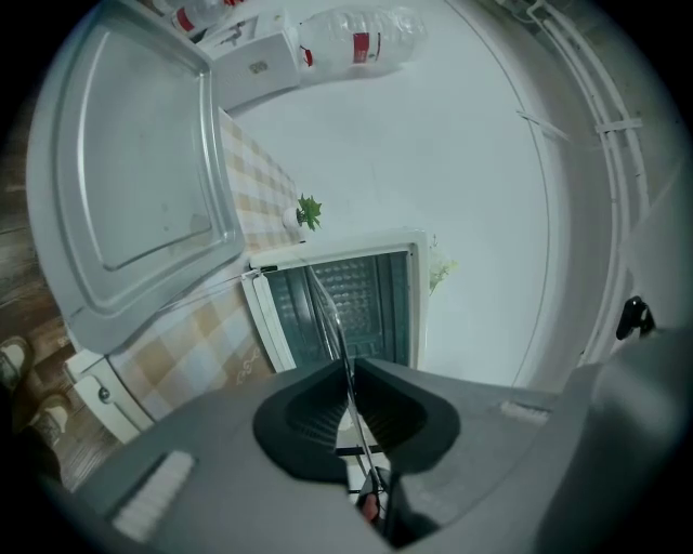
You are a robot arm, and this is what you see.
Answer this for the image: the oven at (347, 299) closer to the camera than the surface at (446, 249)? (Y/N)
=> Y
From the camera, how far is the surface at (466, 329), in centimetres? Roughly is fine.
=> about 69 cm
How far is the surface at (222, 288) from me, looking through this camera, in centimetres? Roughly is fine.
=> about 17 cm
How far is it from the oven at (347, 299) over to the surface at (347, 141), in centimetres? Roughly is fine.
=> about 58 cm
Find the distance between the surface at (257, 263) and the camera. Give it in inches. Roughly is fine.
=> about 8 in
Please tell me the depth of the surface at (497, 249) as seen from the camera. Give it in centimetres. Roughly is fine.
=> about 60 cm
